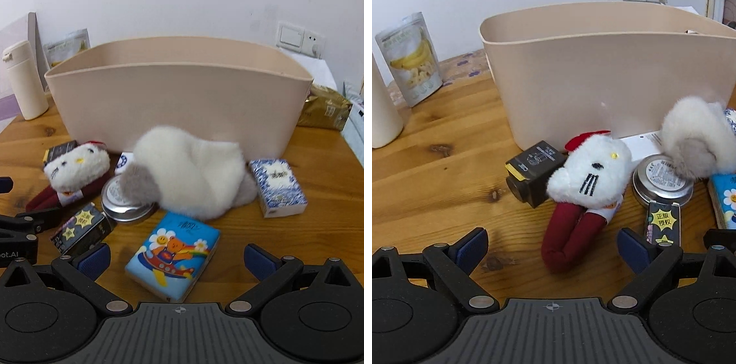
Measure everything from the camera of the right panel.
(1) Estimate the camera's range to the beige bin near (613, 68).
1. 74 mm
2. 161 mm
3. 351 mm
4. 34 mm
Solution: 2.
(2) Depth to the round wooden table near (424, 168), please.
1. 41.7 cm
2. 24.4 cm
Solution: 2.
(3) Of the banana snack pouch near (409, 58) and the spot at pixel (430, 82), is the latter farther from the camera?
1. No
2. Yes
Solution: 2.
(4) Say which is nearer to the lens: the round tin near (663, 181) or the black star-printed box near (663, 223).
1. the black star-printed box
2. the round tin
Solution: 1.
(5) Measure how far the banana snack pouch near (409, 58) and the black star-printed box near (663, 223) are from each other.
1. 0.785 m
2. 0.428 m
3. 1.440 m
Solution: 2.
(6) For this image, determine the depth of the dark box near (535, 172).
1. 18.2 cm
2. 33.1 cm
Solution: 1.
